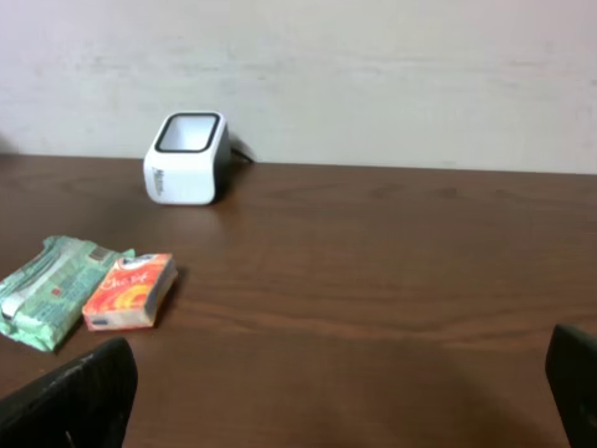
Moving straight along its axis, the tool tip reaches the level of the small green packet seen at (x=31, y=306) after 18.1 centimeters.
The left-right offset of the small green packet seen at (x=31, y=306) with respect to the end effector is 23.5 centimeters left.
